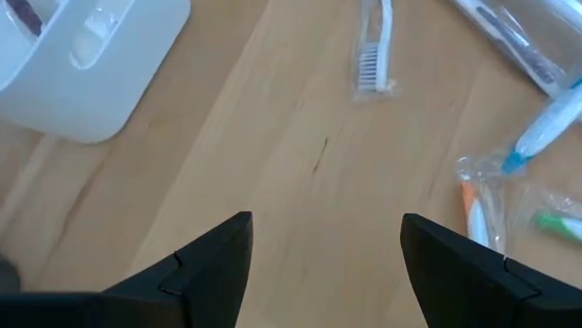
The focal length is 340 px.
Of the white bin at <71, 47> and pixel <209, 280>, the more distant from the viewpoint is the white bin at <71, 47>.
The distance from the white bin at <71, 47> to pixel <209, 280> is 14 centimetres.
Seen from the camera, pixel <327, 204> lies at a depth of 19 centimetres.
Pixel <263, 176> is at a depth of 20 centimetres.
